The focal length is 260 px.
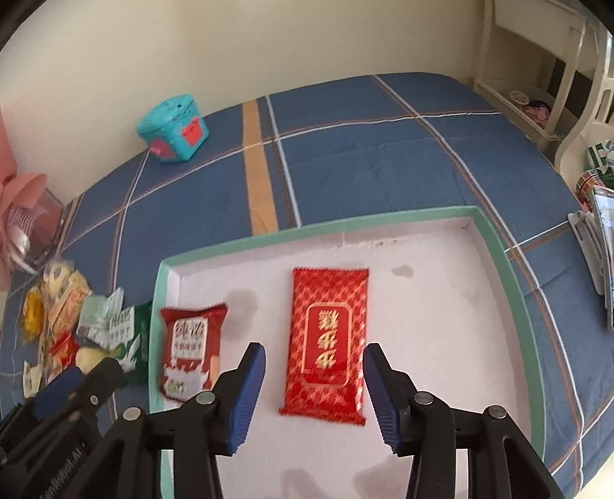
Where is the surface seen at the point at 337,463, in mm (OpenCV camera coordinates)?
(21, 149, 134)

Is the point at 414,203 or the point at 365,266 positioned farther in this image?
the point at 414,203

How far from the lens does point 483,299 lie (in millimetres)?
175

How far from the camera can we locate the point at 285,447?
5.73 inches

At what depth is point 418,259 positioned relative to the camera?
204 millimetres

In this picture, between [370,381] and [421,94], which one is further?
[421,94]

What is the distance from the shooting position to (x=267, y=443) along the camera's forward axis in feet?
0.488

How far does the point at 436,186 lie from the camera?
0.794 ft

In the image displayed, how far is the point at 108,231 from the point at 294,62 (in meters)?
0.405

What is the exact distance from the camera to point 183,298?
0.731 ft

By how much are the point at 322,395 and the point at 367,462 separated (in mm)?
63

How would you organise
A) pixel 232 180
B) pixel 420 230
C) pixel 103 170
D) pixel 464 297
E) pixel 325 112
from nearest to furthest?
1. pixel 464 297
2. pixel 420 230
3. pixel 232 180
4. pixel 325 112
5. pixel 103 170

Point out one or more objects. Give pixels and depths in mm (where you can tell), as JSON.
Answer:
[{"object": "teal cube box", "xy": [175, 126], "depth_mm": 295}, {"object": "red-and-white snack pack", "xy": [191, 342], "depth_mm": 173}, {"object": "red patterned pack", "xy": [328, 342], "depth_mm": 171}, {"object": "shallow green-rimmed white box", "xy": [315, 231], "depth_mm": 207}, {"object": "pink bouquet", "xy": [0, 203]}, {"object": "stand", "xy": [588, 245]}]

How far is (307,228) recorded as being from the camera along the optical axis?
205 millimetres

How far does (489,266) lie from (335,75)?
0.412m

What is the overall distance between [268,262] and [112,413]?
0.239m

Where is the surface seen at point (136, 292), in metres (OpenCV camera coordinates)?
(-0.190, 0.042, 0.239)

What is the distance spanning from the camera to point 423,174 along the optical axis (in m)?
0.252
